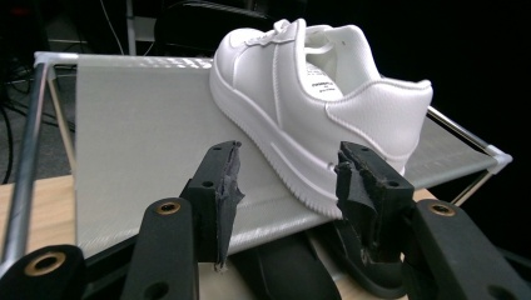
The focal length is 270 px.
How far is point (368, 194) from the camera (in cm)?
8.3
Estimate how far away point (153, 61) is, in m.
0.324
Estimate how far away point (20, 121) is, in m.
1.315
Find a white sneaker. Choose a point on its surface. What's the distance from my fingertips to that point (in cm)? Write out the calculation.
Where the fingertips would meet: at (290, 165), depth ≈ 11.2 cm
White sneaker: at (301, 90), depth ≈ 19.9 cm
Forward = object depth − fingertip depth = 19.9 − 11.2 = 8.7 cm
Right of the fingertips ≈ 1.7 cm
Down from the fingertips ≈ -5.0 cm
Distance = √(forward² + right² + down²) = √(8.7² + 1.7² + (-5.0)²) = 10.2 cm
